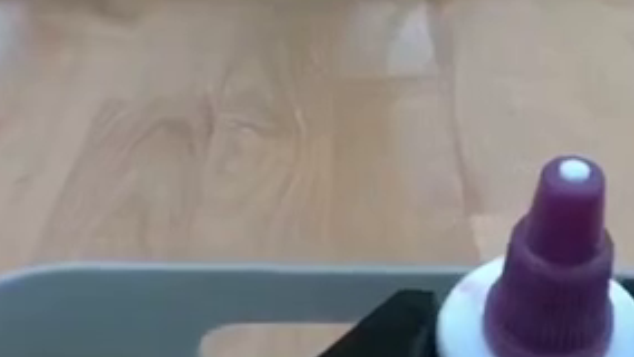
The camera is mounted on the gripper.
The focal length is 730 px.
pixel (501, 175) camera distance: 26.1 cm
pixel (181, 244) camera distance: 24.7 cm
pixel (356, 217) camera distance: 25.0 cm
pixel (362, 103) camera distance: 30.3 cm
